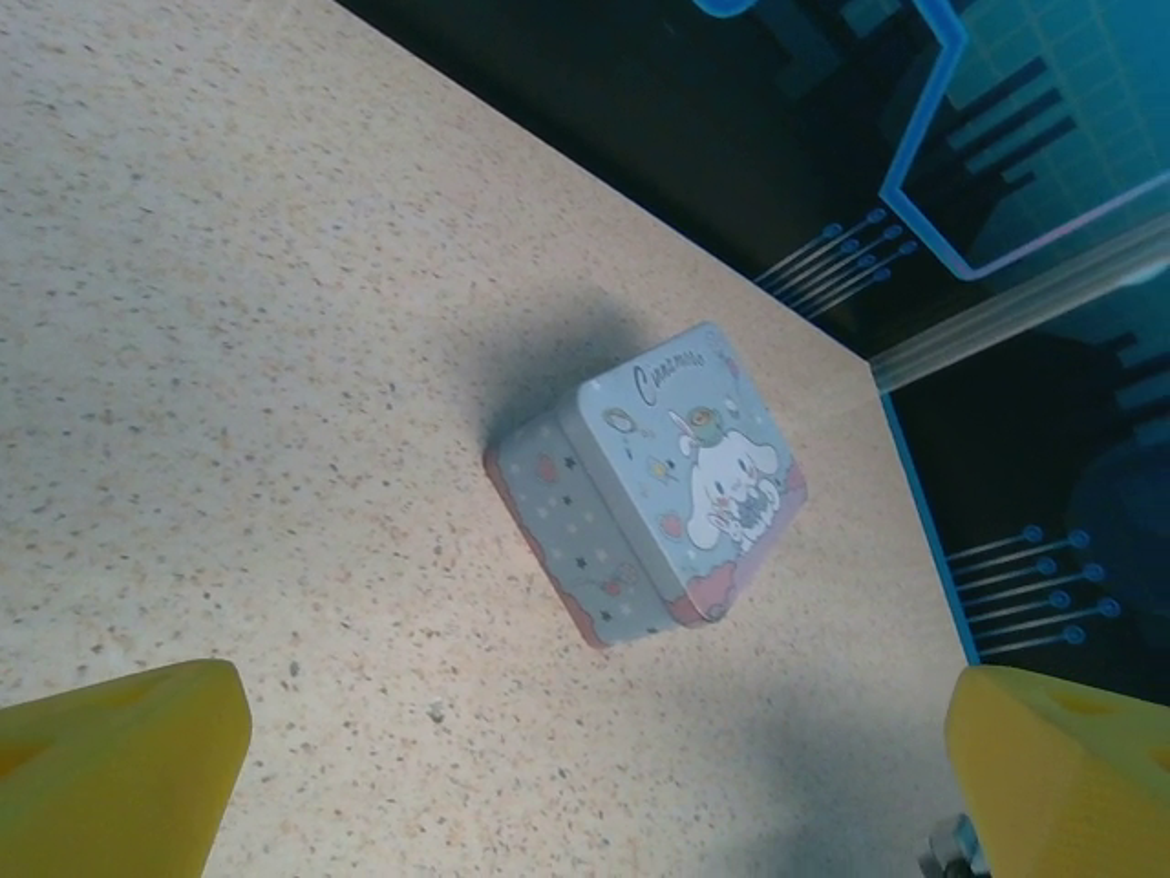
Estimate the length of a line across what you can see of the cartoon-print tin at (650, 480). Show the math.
Real span ≈ 12.7 cm
Edge pixels: (593, 380), (726, 612)
Span in the image = √((726 − 593)² + (612 − 380)²) = 267 px
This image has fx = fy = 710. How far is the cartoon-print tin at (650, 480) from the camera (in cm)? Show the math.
Distance = focal length × real span ÷ span in the image = 710 × 12.7 ÷ 267 = 33.8 cm
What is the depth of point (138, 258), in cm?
28.6
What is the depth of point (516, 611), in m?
0.348
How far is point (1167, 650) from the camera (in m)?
0.675
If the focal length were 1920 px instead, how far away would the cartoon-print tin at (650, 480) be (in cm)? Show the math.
Distance = focal length × real span ÷ span in the image = 1920 × 12.7 ÷ 267 = 91.3 cm
